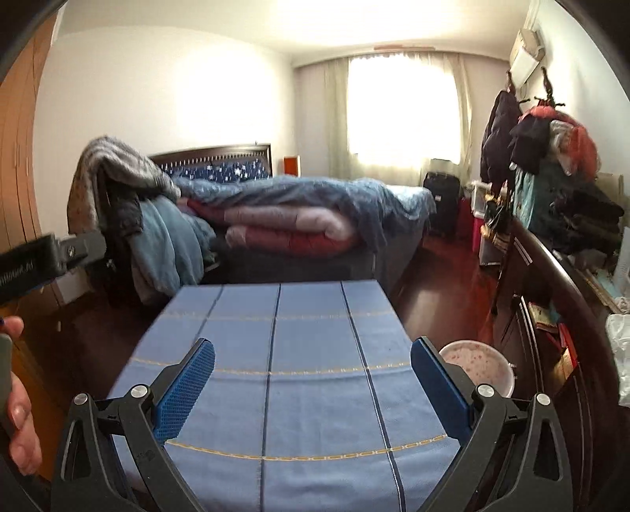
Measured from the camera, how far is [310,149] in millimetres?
3342

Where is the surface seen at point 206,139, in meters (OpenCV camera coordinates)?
(-1.142, -1.436, 2.168)

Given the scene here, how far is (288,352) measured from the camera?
16.74 inches

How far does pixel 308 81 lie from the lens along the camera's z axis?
9.429 feet

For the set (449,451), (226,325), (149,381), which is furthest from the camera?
(226,325)

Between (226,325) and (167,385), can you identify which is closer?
(167,385)

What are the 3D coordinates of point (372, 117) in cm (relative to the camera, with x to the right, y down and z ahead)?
(82.5, -206.6, 269.2)

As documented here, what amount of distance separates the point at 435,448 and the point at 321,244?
24.19 inches

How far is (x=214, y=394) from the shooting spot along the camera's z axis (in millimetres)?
331

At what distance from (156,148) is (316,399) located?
2.430 meters

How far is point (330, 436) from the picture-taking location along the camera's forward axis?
0.884 ft

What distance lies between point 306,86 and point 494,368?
399.9 cm

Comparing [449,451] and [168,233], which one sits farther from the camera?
[168,233]

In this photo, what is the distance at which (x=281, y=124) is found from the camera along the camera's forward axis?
9.975 ft

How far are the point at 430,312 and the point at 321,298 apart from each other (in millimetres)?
1026

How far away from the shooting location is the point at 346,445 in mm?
255

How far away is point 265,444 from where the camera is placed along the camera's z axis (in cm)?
25.9

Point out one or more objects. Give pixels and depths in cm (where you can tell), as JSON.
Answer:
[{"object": "pink speckled trash bin", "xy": [478, 364], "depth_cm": 49.7}, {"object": "bed", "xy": [299, 220], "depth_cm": 76.4}, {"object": "dark dresser", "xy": [558, 299]}]
